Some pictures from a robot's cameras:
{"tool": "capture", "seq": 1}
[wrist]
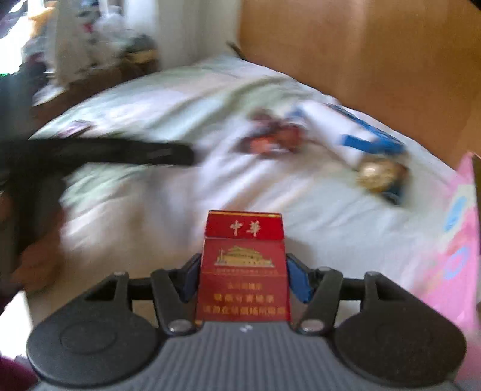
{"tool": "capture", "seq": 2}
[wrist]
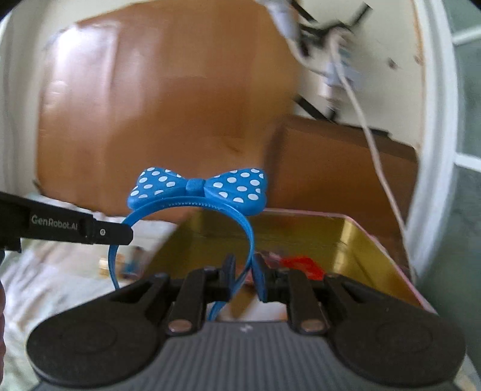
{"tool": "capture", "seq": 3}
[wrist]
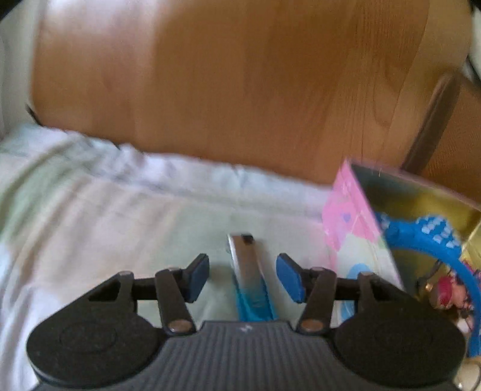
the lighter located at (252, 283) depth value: 14.6 cm
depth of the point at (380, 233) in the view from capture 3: 11.8 cm
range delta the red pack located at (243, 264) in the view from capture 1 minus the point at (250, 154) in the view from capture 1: -12.9 cm
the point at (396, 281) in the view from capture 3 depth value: 8.3 cm
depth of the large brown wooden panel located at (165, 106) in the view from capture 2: 39.9 cm
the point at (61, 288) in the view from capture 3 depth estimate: 11.1 cm
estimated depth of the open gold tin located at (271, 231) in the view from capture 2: 41.9 cm
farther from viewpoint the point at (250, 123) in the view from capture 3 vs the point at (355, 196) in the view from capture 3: the point at (250, 123) in the view from capture 3
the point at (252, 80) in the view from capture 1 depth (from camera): 38.6 cm
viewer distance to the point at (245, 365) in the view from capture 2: 4.2 cm
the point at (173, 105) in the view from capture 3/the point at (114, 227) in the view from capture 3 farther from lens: the point at (173, 105) in the view from capture 3
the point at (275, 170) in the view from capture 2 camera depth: 42.1 cm
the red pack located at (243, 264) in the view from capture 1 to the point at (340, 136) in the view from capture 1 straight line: 19.5 cm
